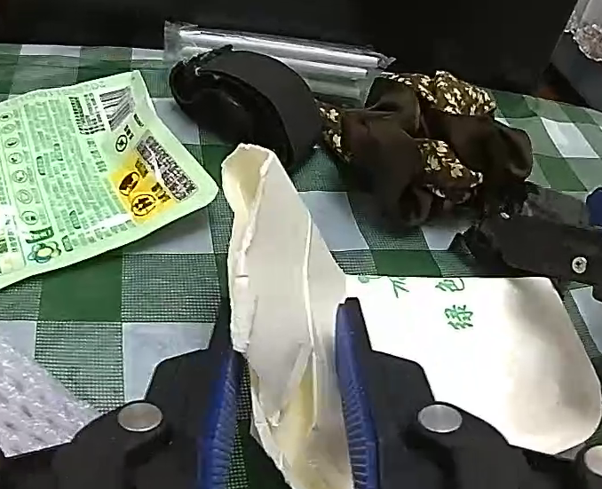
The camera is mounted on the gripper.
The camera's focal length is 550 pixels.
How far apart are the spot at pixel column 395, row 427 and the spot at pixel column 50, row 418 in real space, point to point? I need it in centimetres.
Roughly 8.0 centimetres.
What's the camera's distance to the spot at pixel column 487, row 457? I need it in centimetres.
Maybe 7.1 centimetres.
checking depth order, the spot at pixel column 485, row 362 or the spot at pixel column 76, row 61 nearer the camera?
Should be the spot at pixel column 485, row 362.
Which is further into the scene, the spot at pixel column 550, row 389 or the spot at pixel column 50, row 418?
The more distant is the spot at pixel column 550, row 389.
